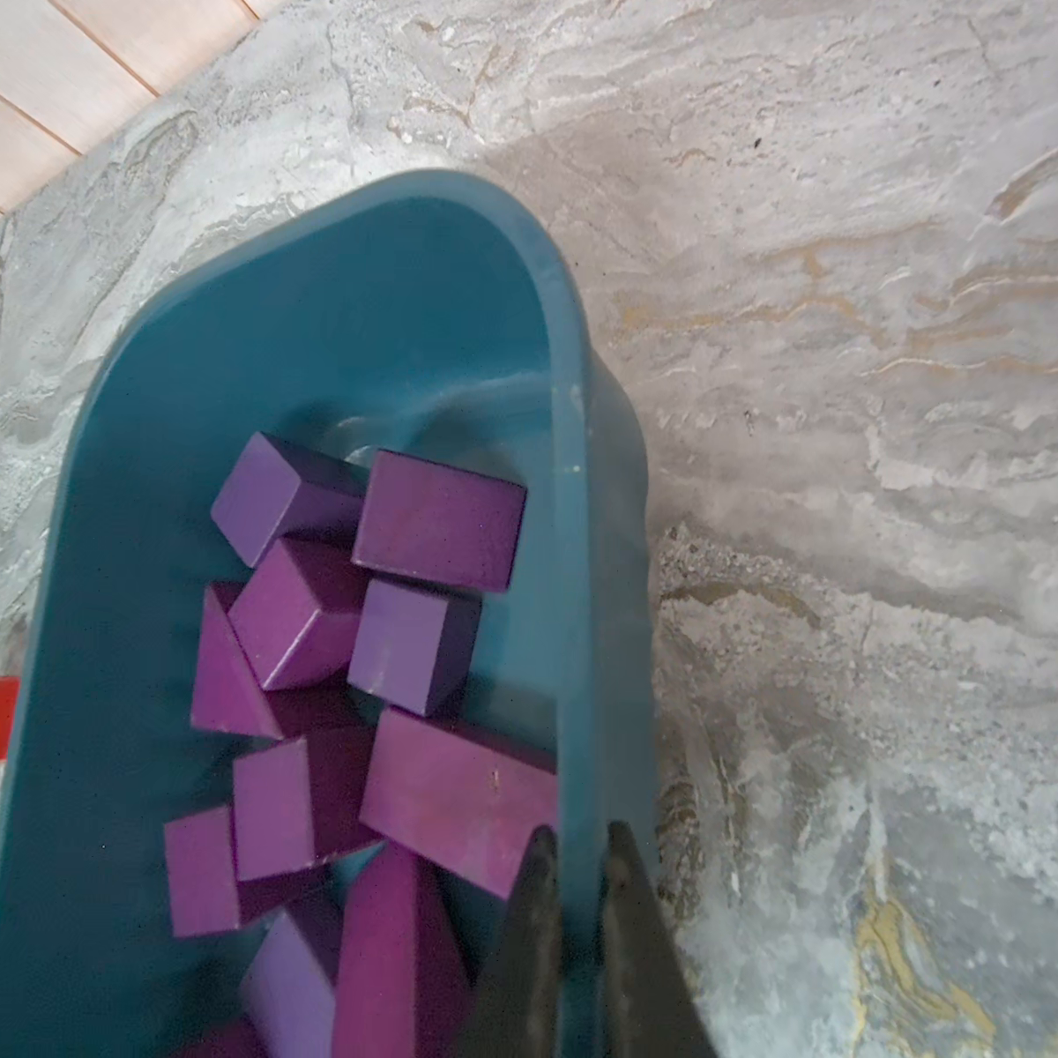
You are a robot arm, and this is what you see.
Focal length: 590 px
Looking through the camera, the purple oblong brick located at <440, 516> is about sixteen centimetres away.
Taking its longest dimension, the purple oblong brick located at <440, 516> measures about four centimetres.
